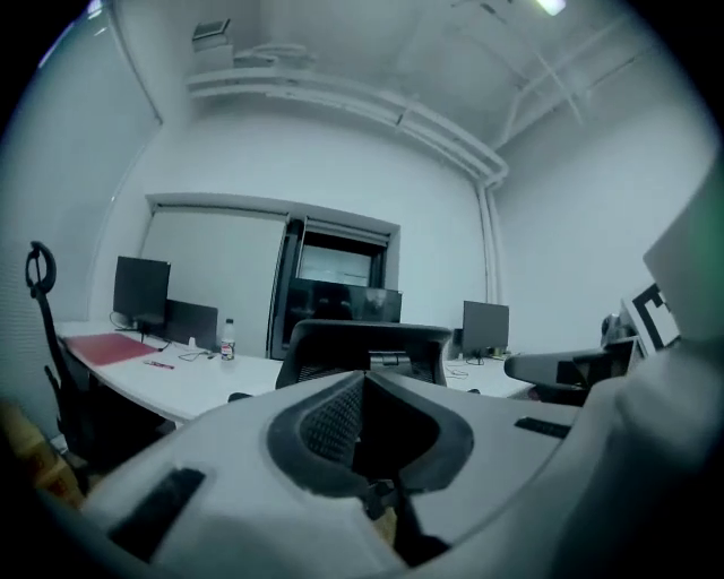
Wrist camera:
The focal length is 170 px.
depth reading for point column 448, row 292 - 1343 millimetres.
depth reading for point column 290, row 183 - 1065 millimetres.
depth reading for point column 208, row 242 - 976 millimetres.
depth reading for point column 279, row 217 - 1157 millimetres.
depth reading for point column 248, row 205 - 1057 millimetres.
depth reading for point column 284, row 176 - 1058 millimetres.
